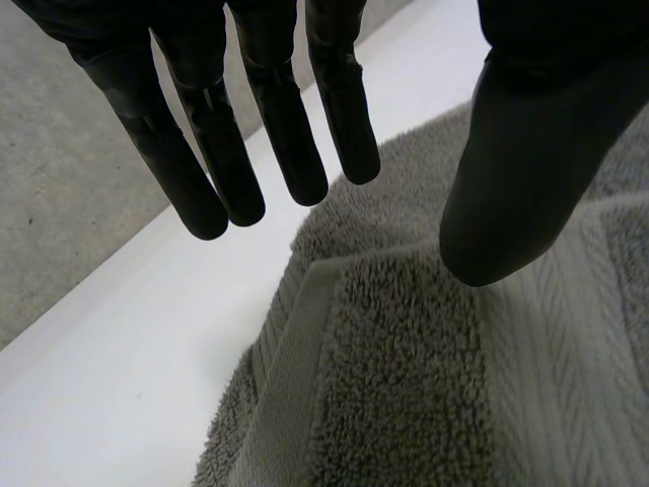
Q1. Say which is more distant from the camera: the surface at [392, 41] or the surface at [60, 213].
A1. The surface at [392, 41]

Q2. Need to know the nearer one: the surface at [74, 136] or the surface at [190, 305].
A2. The surface at [190, 305]

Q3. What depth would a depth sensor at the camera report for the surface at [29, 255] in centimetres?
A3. 51.6cm

